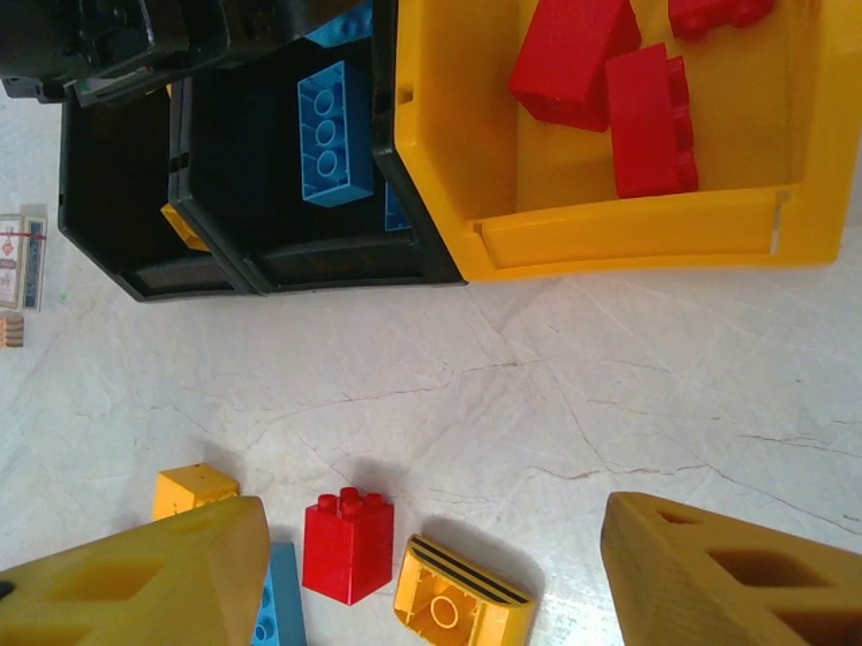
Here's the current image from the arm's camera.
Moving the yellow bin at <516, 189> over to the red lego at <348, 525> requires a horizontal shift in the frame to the left.
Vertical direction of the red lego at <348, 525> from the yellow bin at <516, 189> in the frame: down
